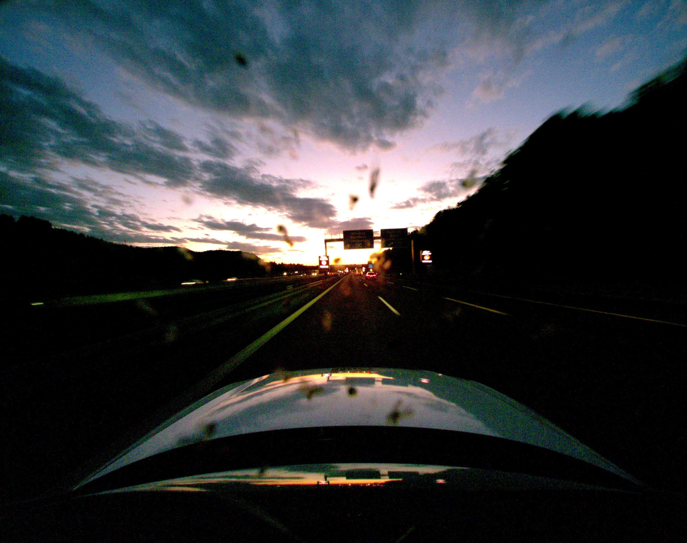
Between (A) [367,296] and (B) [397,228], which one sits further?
(B) [397,228]

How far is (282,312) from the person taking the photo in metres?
9.83

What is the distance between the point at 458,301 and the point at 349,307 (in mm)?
5529

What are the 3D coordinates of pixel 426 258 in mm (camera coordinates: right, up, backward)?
(13042, 1908, -42752)

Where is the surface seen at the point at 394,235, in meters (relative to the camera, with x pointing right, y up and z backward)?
(8.35, 6.26, -46.54)

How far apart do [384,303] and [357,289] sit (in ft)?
35.8

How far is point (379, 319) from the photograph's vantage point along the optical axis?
26.8ft

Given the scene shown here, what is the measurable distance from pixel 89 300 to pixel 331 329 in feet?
70.5

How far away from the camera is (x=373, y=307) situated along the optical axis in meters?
10.8

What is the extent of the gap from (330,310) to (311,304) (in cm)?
223

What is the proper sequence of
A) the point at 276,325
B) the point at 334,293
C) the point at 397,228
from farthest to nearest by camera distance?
1. the point at 397,228
2. the point at 334,293
3. the point at 276,325

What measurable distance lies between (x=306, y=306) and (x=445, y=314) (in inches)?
229

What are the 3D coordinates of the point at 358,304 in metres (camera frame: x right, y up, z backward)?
(0.47, -1.60, -12.01)

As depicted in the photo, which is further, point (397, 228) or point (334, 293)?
point (397, 228)

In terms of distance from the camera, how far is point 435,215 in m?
52.7

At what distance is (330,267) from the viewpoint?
4304 centimetres

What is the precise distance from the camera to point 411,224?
46.1 metres

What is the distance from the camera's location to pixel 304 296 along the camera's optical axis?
14.8m

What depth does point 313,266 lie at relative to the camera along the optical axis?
4307cm

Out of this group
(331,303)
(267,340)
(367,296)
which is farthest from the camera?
(367,296)

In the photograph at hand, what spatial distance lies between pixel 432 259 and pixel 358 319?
36856 millimetres

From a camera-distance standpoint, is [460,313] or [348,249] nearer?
[460,313]

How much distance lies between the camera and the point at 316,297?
16.1 metres
